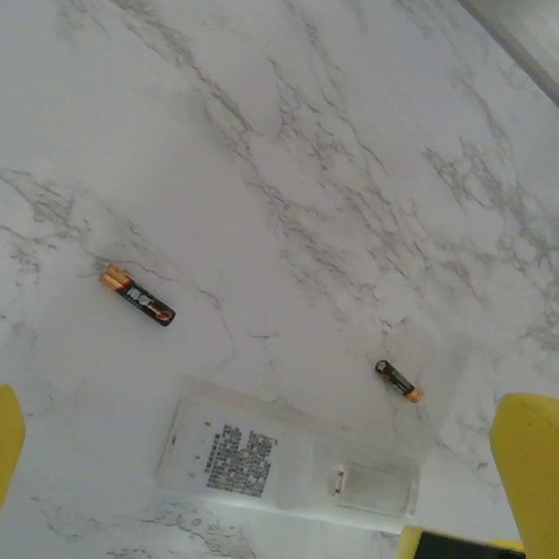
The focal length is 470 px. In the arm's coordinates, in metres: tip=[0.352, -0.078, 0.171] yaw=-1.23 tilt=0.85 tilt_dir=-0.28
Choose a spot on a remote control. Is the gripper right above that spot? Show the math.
Remote control: at (285, 461)
Where the gripper would land: (77, 367)
Offset right in the image ≈ 0.111 m
Offset up in the image ≈ -0.053 m
Image right, in the arm's axes = (cos(yaw), sin(yaw)) = (cos(-1.23), sin(-1.23)) = (0.334, -0.942)
Image up, in the arm's axes = (-sin(yaw), cos(yaw)) = (0.942, 0.334)
Move = offset right × image right + offset up × image up = 0.111 × (0.334, -0.942) + (-0.053) × (0.942, 0.334) = (-0.013, -0.122) m
New position = tip + move = (0.352, -0.078) + (-0.013, -0.122) = (0.339, -0.200) m
Distance to move = √((-0.013)² + (-0.122)²) = 0.123 m
Lined up (within 0.02 m)? 0.123 ≥ 0.02, so no
